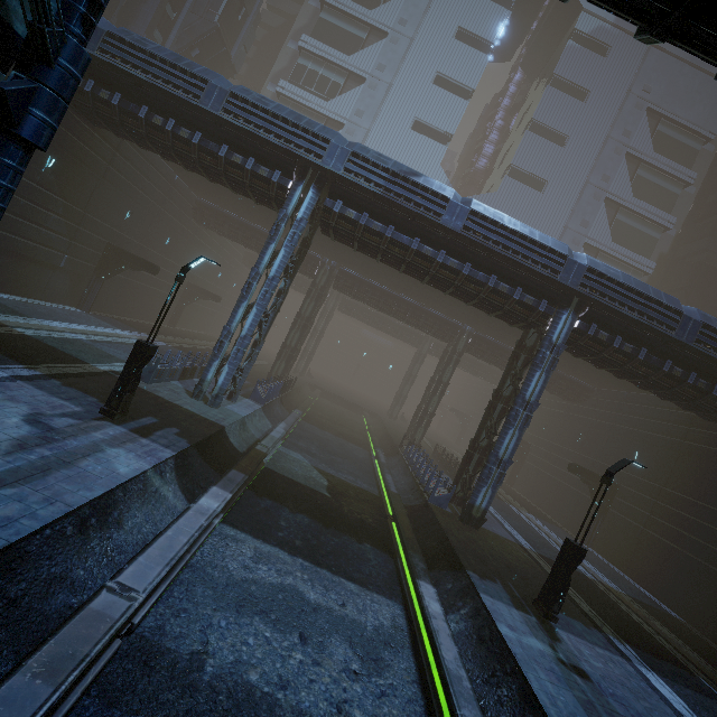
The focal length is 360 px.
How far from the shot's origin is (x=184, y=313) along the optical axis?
38.9 metres

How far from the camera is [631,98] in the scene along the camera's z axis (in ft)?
141

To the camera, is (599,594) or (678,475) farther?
(678,475)

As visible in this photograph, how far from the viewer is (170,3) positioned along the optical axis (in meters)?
35.0

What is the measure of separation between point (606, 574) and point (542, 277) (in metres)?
17.2

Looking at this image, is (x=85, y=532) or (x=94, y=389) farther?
(x=94, y=389)

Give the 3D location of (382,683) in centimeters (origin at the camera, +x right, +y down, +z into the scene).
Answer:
(50, 676, 745)

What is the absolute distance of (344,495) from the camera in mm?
16641

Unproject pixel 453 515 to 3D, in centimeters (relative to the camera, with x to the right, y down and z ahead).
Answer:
(461, 767, 1747)

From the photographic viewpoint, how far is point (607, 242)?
1683 inches

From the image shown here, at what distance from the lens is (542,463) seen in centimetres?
3459

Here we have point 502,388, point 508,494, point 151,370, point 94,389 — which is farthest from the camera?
point 508,494

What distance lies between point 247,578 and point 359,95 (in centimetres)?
4927

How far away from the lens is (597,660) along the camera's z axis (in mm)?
10188

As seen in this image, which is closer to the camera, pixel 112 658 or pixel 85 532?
pixel 112 658

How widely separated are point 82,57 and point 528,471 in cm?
4073

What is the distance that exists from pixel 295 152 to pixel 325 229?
3.60m

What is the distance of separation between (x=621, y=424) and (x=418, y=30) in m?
47.9

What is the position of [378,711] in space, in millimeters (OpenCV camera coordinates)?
(371, 6686, 6781)

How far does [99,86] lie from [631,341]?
27743mm

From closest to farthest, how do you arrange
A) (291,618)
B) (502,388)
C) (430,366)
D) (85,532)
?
(85,532) → (291,618) → (502,388) → (430,366)

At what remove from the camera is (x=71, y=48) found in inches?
165

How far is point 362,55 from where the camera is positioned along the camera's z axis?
42.1 m
